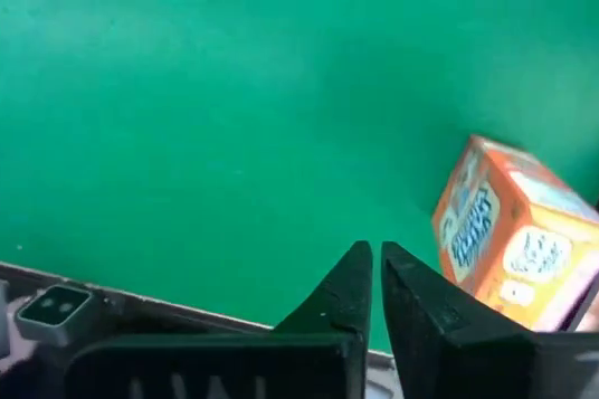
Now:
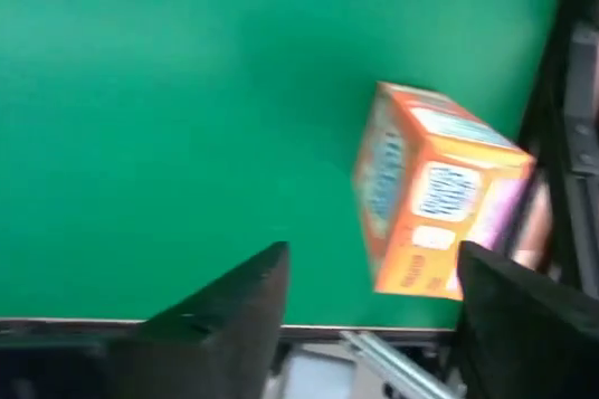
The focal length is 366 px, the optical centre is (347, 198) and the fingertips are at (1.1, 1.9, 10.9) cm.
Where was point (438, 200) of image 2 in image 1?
[528, 261]
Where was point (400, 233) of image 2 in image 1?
[488, 283]
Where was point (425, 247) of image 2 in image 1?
[508, 301]
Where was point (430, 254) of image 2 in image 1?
[512, 307]
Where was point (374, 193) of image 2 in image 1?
[458, 240]
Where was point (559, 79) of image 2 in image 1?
out of view
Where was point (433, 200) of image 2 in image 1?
[524, 260]
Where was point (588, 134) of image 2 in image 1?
out of view
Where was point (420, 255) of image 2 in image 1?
[503, 307]
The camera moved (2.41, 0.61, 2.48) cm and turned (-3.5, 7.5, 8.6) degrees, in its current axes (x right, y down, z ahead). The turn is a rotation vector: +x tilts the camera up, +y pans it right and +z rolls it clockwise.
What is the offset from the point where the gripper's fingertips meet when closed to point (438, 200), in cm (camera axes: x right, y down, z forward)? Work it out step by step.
Match in image 1: (528, 261)
Lens distortion: small
Without the rotation = (528, 261) rotated by (3.5, -7.5, -8.6) degrees = (476, 213)
Parallax in x = 476 - 438 = 38 px
Pixels from centre = 476 - 347 = 129 px
Depth = (focal length * move right - pixels from centre * move ahead) / parallax = (366 * 2.41 - 129 * 2.48) / 38 = (882.06 - 319.92) / 38 = 562.14 / 38 = 14.8 cm
Right of the camera = (x - centre x) * depth / focal length = (438 - 347) * 14.8 / 366 = 3.7 cm
Down from the camera = (y - centre y) * depth / focal length = (200 - 198) * 14.8 / 366 = 0.1 cm
From the fingertips = (right, down, depth) - fingertips = (3.7, 0.1, 14.8) - (1.1, 1.9, 10.9) = (2.6, -1.8, 3.9) cm
Is that point where the fingertips would close? no
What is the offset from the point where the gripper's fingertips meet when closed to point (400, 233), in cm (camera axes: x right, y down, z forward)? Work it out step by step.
Match in image 1: (488, 283)
Lens distortion: small
Without the rotation = (488, 283) rotated by (3.5, -7.5, -8.6) degrees = (443, 239)
Parallax in x = 443 - 400 = 43 px
Pixels from centre = 443 - 347 = 96 px
Depth = (focal length * move right - pixels from centre * move ahead) / parallax = (366 * 2.41 - 96 * 2.48) / 43 = (882.06 - 238.08) / 43 = 643.98 / 43 = 15.0 cm
Right of the camera = (x - centre x) * depth / focal length = (400 - 347) * 15.0 / 366 = 2.2 cm
Down from the camera = (y - centre y) * depth / focal length = (233 - 198) * 15.0 / 366 = 1.4 cm
From the fingertips = (right, down, depth) - fingertips = (2.2, 1.4, 15.0) - (1.1, 1.9, 10.9) = (1.1, -0.5, 4.1) cm
Is that point where the fingertips would close? no
